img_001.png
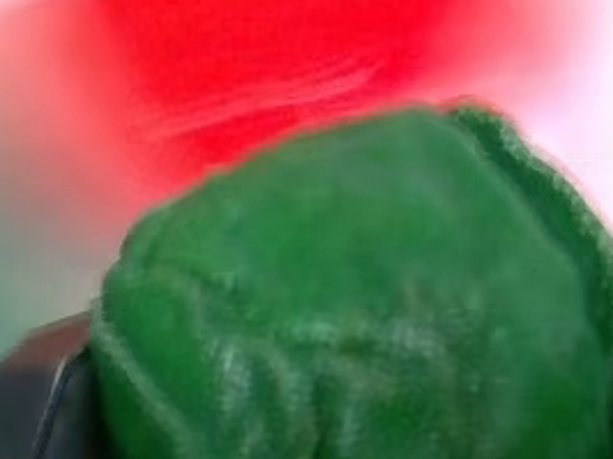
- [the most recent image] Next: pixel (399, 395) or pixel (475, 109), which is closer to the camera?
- Of pixel (475, 109) and pixel (399, 395), the one nearer the lens is pixel (399, 395).
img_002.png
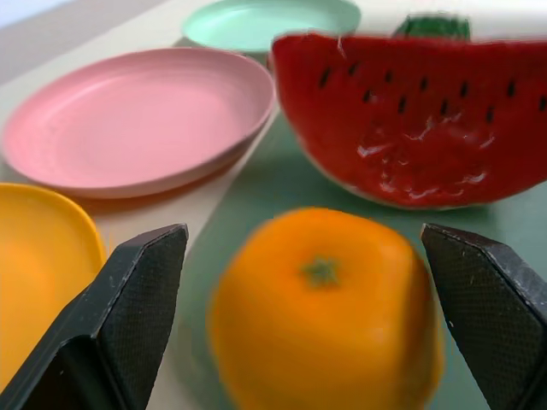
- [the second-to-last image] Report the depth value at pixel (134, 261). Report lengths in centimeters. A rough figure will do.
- Pixel (134, 261) appears at a camera distance of 8 centimeters.
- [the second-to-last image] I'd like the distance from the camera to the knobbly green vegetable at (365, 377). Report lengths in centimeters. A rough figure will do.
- The knobbly green vegetable at (365, 377) has a depth from the camera of 7 centimeters.
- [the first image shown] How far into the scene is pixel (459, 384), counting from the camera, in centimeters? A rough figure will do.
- As far as I can tell, pixel (459, 384) is 8 centimeters from the camera.
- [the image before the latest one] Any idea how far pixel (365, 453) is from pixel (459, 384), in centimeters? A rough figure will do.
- Pixel (365, 453) and pixel (459, 384) are 1 centimeter apart.
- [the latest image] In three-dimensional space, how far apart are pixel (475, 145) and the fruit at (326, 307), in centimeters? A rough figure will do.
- Pixel (475, 145) and the fruit at (326, 307) sit about 12 centimeters from each other.
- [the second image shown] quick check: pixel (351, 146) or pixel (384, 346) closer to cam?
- Between pixel (351, 146) and pixel (384, 346), the lens is nearest to pixel (384, 346).
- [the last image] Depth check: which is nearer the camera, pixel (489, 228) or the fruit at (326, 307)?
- Between pixel (489, 228) and the fruit at (326, 307), the one closer to the camera is the fruit at (326, 307).
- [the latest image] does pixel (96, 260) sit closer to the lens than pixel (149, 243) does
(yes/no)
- No.
